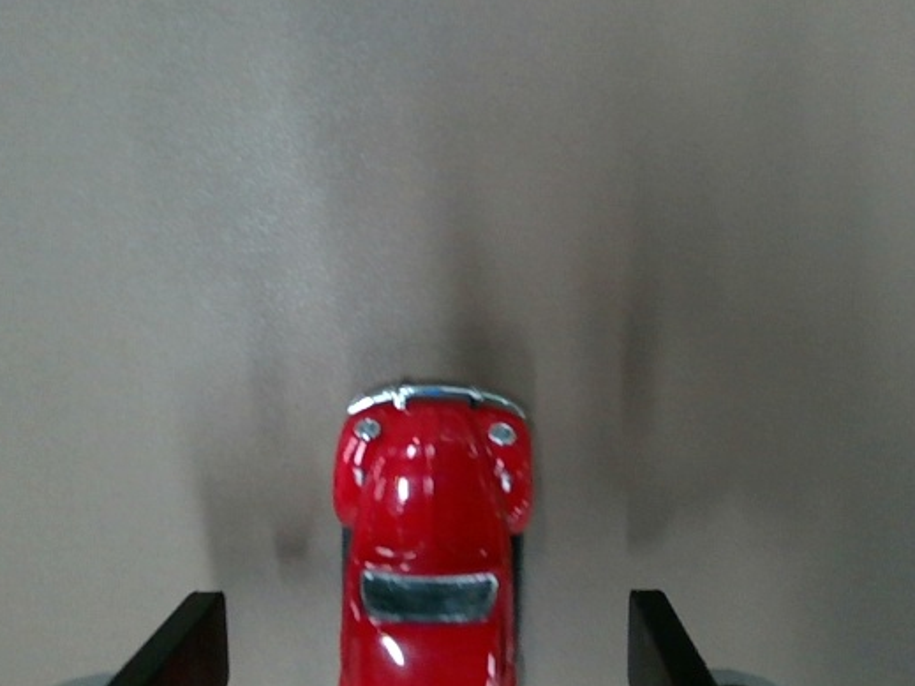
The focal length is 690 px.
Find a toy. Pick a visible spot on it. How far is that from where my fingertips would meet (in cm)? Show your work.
Where the fingertips would meet: pixel (429, 604), depth ≈ 16.4 cm
Toy: pixel (434, 487), depth ≈ 14.4 cm
Ahead = object depth - fingertip depth = 14.4 - 16.4 = -2.0 cm
Right of the fingertips ≈ 0.2 cm
Down from the fingertips ≈ -3.3 cm
Distance = sqrt(ahead^2 + right^2 + down^2) = sqrt((-2.0)^2 + 0.2^2 + (-3.3)^2) = 3.9 cm
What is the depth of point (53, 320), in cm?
15.9
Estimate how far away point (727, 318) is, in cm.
16.4
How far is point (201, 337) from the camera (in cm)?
16.0
